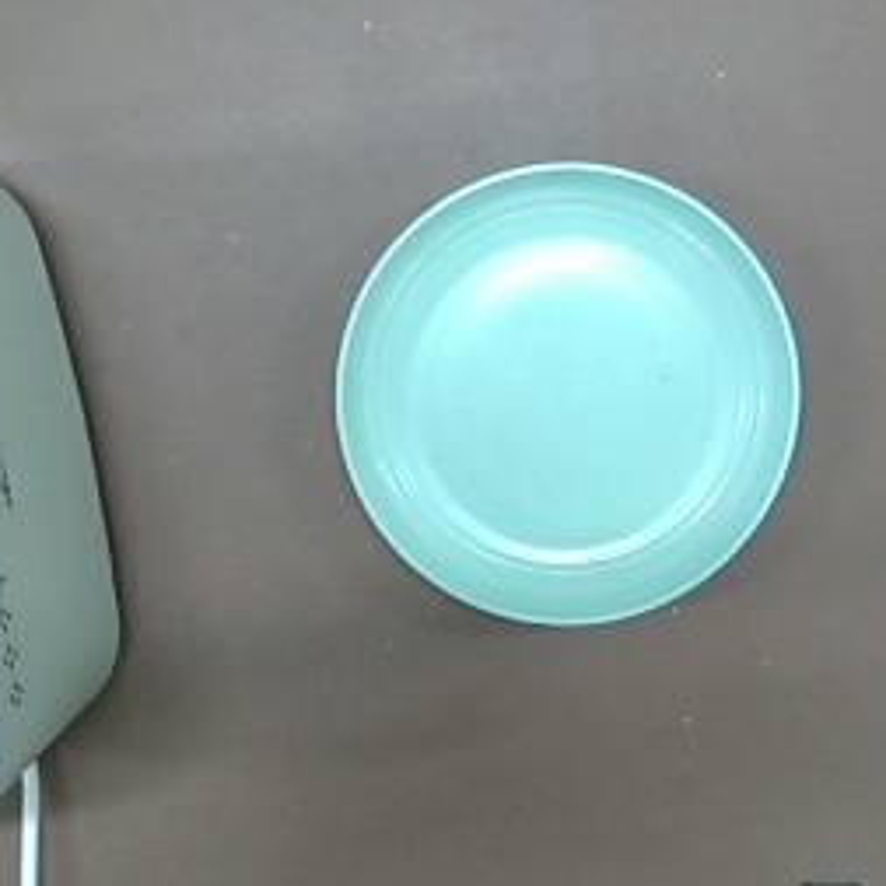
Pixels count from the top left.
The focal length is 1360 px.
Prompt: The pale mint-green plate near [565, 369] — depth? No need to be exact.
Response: 60 centimeters

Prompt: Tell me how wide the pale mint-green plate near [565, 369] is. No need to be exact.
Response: 20 centimeters

